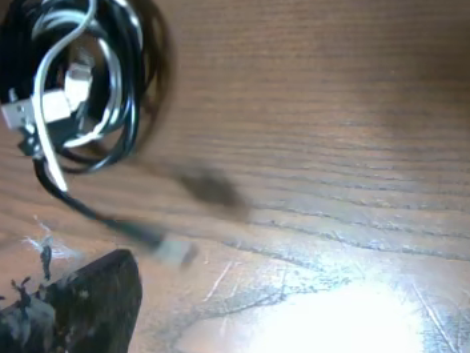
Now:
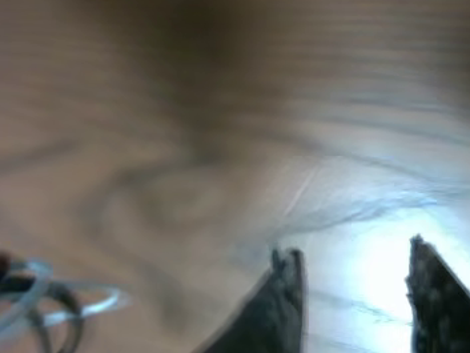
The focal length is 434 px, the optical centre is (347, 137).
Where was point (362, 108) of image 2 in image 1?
[267, 213]
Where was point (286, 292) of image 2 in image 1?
on the gripper
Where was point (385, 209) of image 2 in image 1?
[283, 295]
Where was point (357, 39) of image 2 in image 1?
[264, 160]
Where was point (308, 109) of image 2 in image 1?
[225, 213]
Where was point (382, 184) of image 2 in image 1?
[282, 274]
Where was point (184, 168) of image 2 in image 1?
hidden
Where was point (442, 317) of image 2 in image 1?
on the gripper
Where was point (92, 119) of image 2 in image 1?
[37, 218]
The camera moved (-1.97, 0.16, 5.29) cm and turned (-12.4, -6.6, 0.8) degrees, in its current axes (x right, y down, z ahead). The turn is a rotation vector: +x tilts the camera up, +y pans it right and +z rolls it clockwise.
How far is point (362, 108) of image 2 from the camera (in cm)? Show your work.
In image 1: (267, 213)
Lens distortion: small
With the camera's turn undone = (267, 213) rotated by (12.4, 6.6, -0.8) degrees = (319, 119)
Shift in x = 319 − 362 = -43 px
Pixels from centre = 319 − 347 = -28 px
Depth = (focal length × move right − pixels from centre × move ahead) / shift = (434 × (-1.97) − (-28) × 5.29) / (-43) = (-854.98 − (-148.12)) / (-43) = -706.86 / (-43) = 16.4 cm
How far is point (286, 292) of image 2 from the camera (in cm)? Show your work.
In image 1: it moves with the camera, so can't triangulate
Depth by eye ≈ 7.6 cm
